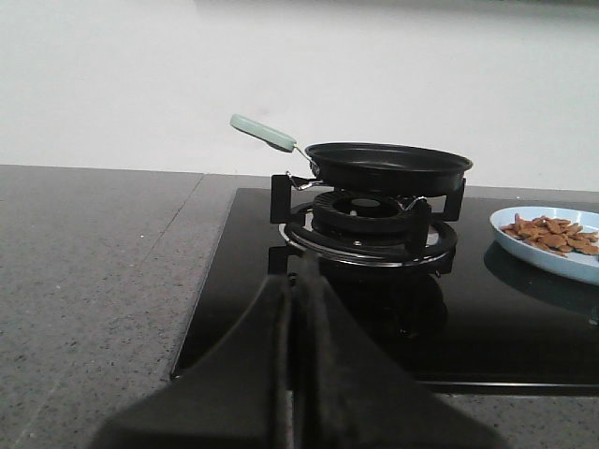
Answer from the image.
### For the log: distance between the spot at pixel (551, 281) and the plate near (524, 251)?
In the real scene, the spot at pixel (551, 281) and the plate near (524, 251) are separated by 0.034 metres, point to point.

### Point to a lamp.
I don't see the lamp anywhere in the frame.

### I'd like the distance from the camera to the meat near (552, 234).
The z-distance from the camera to the meat near (552, 234) is 0.481 metres.

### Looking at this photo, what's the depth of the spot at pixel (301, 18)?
The range from the camera to the spot at pixel (301, 18) is 0.670 metres.

